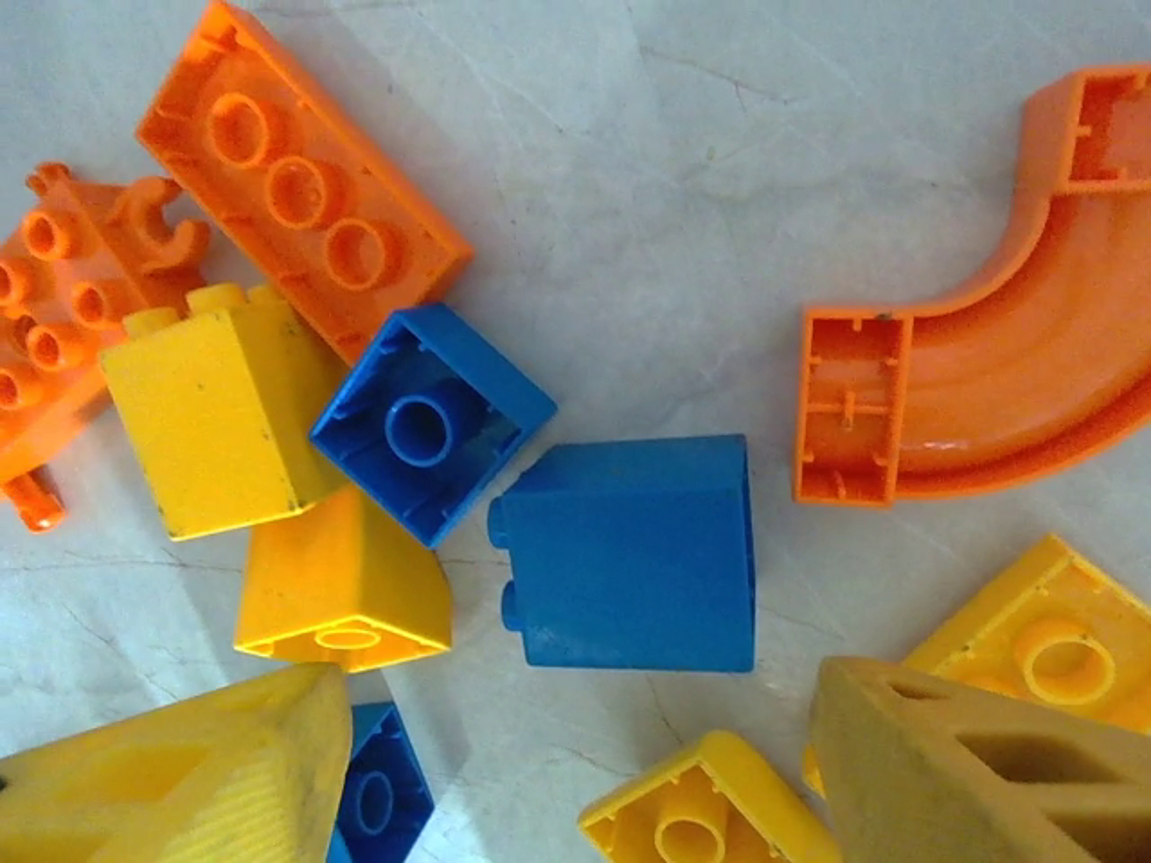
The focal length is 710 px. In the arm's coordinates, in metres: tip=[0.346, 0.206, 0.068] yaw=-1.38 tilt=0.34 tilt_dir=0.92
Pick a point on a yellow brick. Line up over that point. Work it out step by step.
Yellow brick: pixel (346, 592)
Where the gripper would land: (611, 617)
Offset right in the picture ≈ -0.051 m
Offset up in the picture ≈ -0.001 m
Picture right, in the arm's axes = (cos(yaw), sin(yaw)) = (cos(-1.38), sin(-1.38)) = (0.190, -0.982)
Picture up, in the arm's axes = (-sin(yaw), cos(yaw)) = (0.982, 0.190)
Move = offset right · picture right + offset up · picture up = -0.051 · (0.190, -0.982) + (-0.001) · (0.982, 0.190) = (-0.011, 0.050) m
Target = tip + move = (0.346, 0.206) + (-0.011, 0.050) = (0.335, 0.256) m
Length of the move = √((-0.011)² + 0.050²) = 0.051 m
Lined up before the move (within 0.02 m)? 0.051 ≥ 0.02, so no
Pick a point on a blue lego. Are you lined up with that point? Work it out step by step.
Blue lego: pixel (624, 534)
Where the gripper would land: (611, 617)
Offset right in the picture ≈ 0.002 m
Offset up in the picture ≈ 0.015 m
Picture right, in the arm's axes = (cos(yaw), sin(yaw)) = (cos(-1.38), sin(-1.38)) = (0.190, -0.982)
Picture up, in the arm's axes = (-sin(yaw), cos(yaw)) = (0.982, 0.190)
Move = offset right · picture right + offset up · picture up = 0.002 · (0.190, -0.982) + 0.015 · (0.982, 0.190) = (0.015, 0.001) m
Target = tip + move = (0.346, 0.206) + (0.015, 0.001) = (0.361, 0.207) m
Length of the move = √(0.015² + 0.001²) = 0.015 m
Lined up (within 0.02 m)? 0.015 < 0.02, so yes
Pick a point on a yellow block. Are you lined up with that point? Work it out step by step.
Yellow block: pixel (222, 391)
Where the gripper would land: (611, 617)
Offset right in the picture ≈ -0.069 m
Offset up in the picture ≈ 0.037 m
Picture right, in the arm's axes = (cos(yaw), sin(yaw)) = (cos(-1.38), sin(-1.38)) = (0.190, -0.982)
Picture up, in the arm's axes = (-sin(yaw), cos(yaw)) = (0.982, 0.190)
Move = offset right · picture right + offset up · picture up = -0.069 · (0.190, -0.982) + 0.037 · (0.982, 0.190) = (0.023, 0.075) m
Target = tip + move = (0.346, 0.206) + (0.023, 0.075) = (0.369, 0.281) m
Length of the move = √(0.023² + 0.075²) = 0.078 m
Lined up (within 0.02 m)? 0.078 ≥ 0.02, so no
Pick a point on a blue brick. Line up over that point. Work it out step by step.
Blue brick: pixel (385, 804)
Where the gripper would land: (611, 617)
Offset right in the picture ≈ -0.058 m
Offset up in the picture ≈ -0.063 m
Picture right, in the arm's axes = (cos(yaw), sin(yaw)) = (cos(-1.38), sin(-1.38)) = (0.190, -0.982)
Picture up, in the arm's axes = (-sin(yaw), cos(yaw)) = (0.982, 0.190)
Move = offset right · picture right + offset up · picture up = -0.058 · (0.190, -0.982) + (-0.063) · (0.982, 0.190) = (-0.073, 0.045) m
Target = tip + move = (0.346, 0.206) + (-0.073, 0.045) = (0.273, 0.251) m
Length of the move = √((-0.073)² + 0.045²) = 0.086 m
Lined up before the move (within 0.02 m)? 0.086 ≥ 0.02, so no
